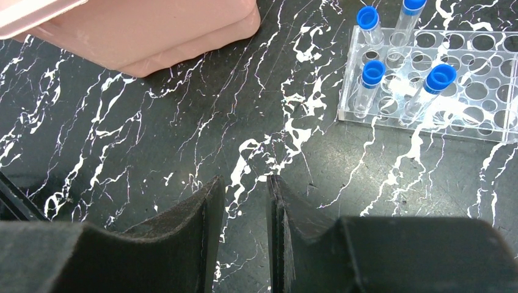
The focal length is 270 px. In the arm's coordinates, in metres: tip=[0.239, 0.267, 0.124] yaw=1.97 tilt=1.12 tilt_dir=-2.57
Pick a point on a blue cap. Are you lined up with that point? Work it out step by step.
Blue cap: pixel (368, 18)
Spot straight below the gripper: (287, 190)
Error right in the image ≈ 0.077 m
Error up in the image ≈ 0.104 m
Image right, in the arm's axes = (cos(yaw), sin(yaw)) = (cos(1.97), sin(1.97)) = (-0.389, 0.921)
Image up, in the arm's axes = (-sin(yaw), cos(yaw)) = (-0.921, -0.389)
Move = error right · image right + error up · image up = 0.077 · (-0.389, 0.921) + 0.104 · (-0.921, -0.389) = (-0.126, 0.030) m
New position = tip + move = (0.239, 0.267) + (-0.126, 0.030) = (0.113, 0.297) m
Length of the move = √((-0.126)² + 0.030²) = 0.130 m
Lined up (within 0.02 m)? 0.130 ≥ 0.02, so no
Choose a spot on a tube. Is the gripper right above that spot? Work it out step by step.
Tube: pixel (372, 72)
Spot straight below the gripper: (287, 190)
Error right in the image ≈ 0.076 m
Error up in the image ≈ 0.067 m
Image right, in the arm's axes = (cos(yaw), sin(yaw)) = (cos(1.97), sin(1.97)) = (-0.389, 0.921)
Image up, in the arm's axes = (-sin(yaw), cos(yaw)) = (-0.921, -0.389)
Move = error right · image right + error up · image up = 0.076 · (-0.389, 0.921) + 0.067 · (-0.921, -0.389) = (-0.091, 0.044) m
New position = tip + move = (0.239, 0.267) + (-0.091, 0.044) = (0.148, 0.311) m
Length of the move = √((-0.091)² + 0.044²) = 0.101 m
Lined up (within 0.02 m)? 0.101 ≥ 0.02, so no
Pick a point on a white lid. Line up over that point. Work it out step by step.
White lid: pixel (24, 13)
Spot straight below the gripper: (287, 190)
Error right in the image ≈ -0.142 m
Error up in the image ≈ 0.113 m
Image right, in the arm's axes = (cos(yaw), sin(yaw)) = (cos(1.97), sin(1.97)) = (-0.389, 0.921)
Image up, in the arm's axes = (-sin(yaw), cos(yaw)) = (-0.921, -0.389)
Move = error right · image right + error up · image up = -0.142 · (-0.389, 0.921) + 0.113 · (-0.921, -0.389) = (-0.049, -0.175) m
New position = tip + move = (0.239, 0.267) + (-0.049, -0.175) = (0.190, 0.092) m
Length of the move = √((-0.049)² + (-0.175)²) = 0.182 m
Lined up before the move (within 0.02 m)? 0.182 ≥ 0.02, so no
